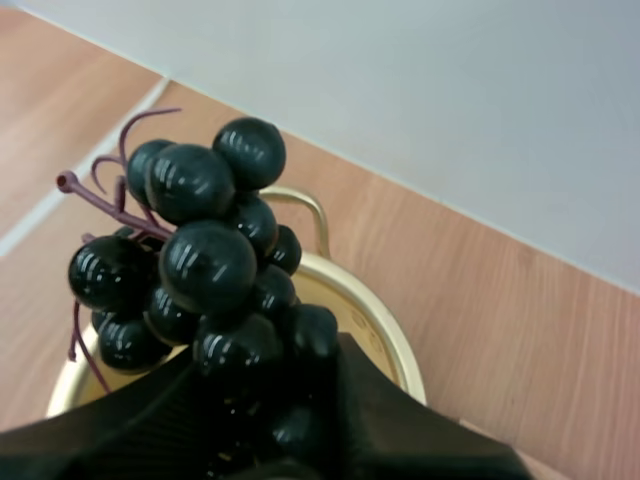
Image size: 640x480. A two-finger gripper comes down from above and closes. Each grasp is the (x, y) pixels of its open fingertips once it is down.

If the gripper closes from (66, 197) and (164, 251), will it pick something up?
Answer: Yes

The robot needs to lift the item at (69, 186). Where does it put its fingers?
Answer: [[72, 252], [138, 208]]

